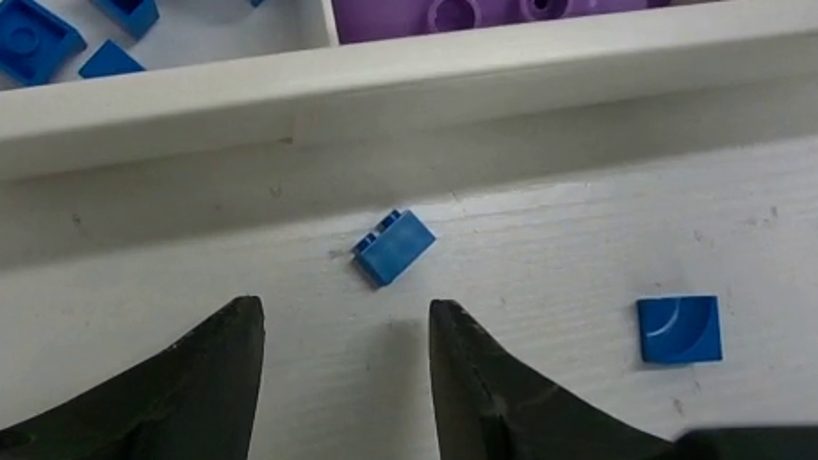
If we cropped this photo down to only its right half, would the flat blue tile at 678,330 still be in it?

Yes.

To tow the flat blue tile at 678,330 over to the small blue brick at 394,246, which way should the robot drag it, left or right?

Left.

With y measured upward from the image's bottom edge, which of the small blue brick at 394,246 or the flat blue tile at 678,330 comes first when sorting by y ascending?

The flat blue tile.

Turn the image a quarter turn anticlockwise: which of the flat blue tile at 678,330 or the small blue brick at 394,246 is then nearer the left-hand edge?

The small blue brick.

